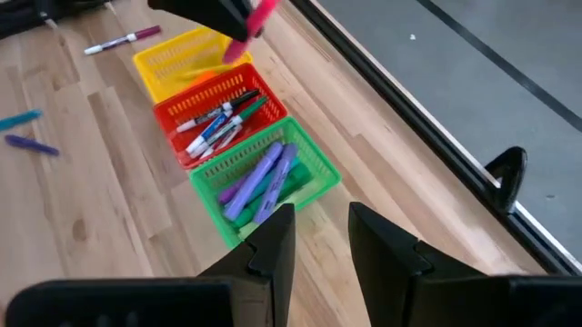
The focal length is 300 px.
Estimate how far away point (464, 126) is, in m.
1.459
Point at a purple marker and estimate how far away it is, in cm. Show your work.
Location: (237, 203)
Opposite edges: (227, 218), (278, 143)
Apparent size = √((278 − 227)² + (218 − 143)²) = 91 px
Physical size ≈ 11.7 cm
Depth = focal length × physical size / apparent size = 300 × 11.7 / 91 = 38.6 cm
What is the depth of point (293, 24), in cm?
55.2
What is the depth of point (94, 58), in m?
0.518
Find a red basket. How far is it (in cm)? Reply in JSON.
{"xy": [193, 103], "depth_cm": 42.6}
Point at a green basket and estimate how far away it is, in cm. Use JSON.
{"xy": [225, 168], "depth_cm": 38.2}
